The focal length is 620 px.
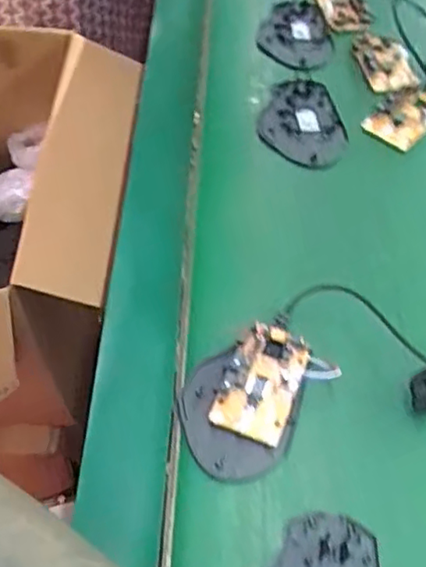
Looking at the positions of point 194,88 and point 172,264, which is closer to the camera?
point 172,264

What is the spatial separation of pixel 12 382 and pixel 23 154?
41.4cm

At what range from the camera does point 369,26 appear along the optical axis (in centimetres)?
66.7

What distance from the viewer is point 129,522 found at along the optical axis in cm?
34.8

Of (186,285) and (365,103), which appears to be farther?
(365,103)

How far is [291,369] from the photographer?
397mm

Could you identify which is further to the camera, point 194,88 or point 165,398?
point 194,88

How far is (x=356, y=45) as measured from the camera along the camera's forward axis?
637 millimetres

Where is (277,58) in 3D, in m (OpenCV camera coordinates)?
(0.063, -0.221, 0.622)

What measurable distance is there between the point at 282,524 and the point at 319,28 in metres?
0.520

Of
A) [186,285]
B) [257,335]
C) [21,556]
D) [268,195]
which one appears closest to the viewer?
[21,556]

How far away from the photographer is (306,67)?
0.617m

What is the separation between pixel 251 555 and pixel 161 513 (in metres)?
0.057

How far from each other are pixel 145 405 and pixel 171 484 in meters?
0.052

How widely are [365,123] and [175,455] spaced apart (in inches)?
13.78

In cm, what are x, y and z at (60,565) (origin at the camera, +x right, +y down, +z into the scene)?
(-6.8, 12.6, 26.8)

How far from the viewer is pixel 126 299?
0.421m

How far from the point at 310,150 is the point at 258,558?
0.342 meters

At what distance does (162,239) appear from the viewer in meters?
0.445

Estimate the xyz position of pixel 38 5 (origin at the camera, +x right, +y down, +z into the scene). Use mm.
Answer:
(-263, -418, 936)

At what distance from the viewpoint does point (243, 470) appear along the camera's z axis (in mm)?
367

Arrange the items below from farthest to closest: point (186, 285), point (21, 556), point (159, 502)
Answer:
point (186, 285) → point (159, 502) → point (21, 556)

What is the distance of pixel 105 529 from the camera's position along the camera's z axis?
0.343m
